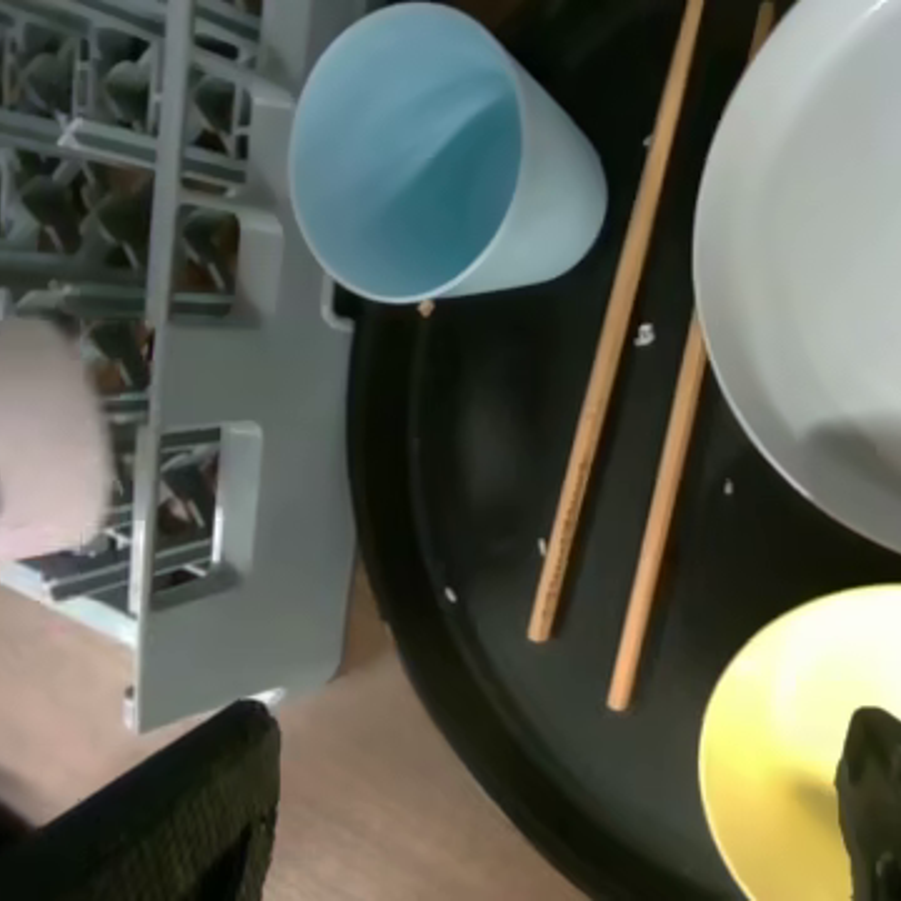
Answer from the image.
Suppose the light blue cup at 424,151 gets carried past the chopsticks at 604,374 to its far side. Would it go left or right across the image?

right

Suppose the picture is reflected across a vertical line. Would the chopsticks at 604,374 then sit to the right or left of the light blue cup at 424,151?

left

